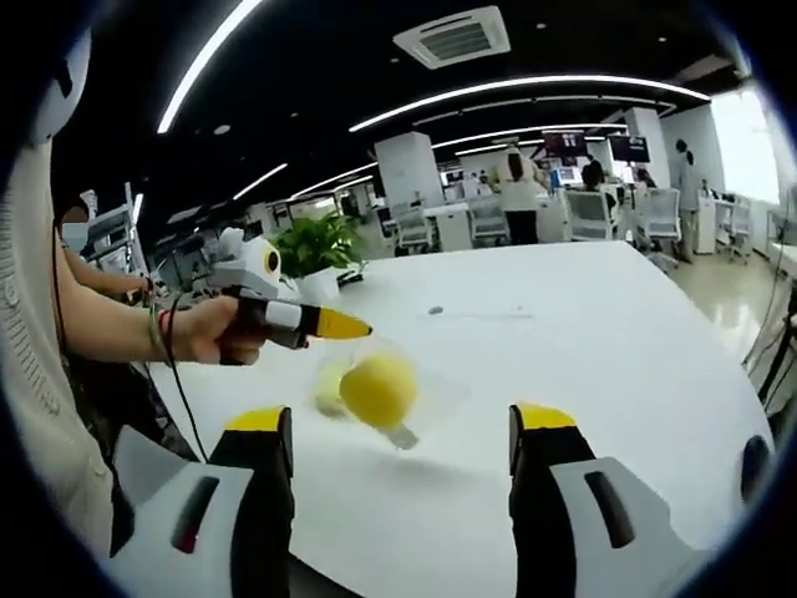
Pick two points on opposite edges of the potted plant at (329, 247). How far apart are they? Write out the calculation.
Physical size ~ 27.6 cm
Edges: (290, 277), (354, 229)
Apparent size = sqrt((354 - 290)**2 + (277 - 229)**2) = 80 px
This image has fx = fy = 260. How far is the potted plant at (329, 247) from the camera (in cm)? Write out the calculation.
Depth = focal length * physical size / apparent size = 260 * 27.6 / 80 = 89.7 cm
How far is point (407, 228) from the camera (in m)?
3.559
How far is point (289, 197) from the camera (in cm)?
553.9
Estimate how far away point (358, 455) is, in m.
0.310
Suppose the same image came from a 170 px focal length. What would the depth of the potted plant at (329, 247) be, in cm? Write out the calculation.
Depth = focal length * physical size / apparent size = 170 * 27.6 / 80 = 58.6 cm
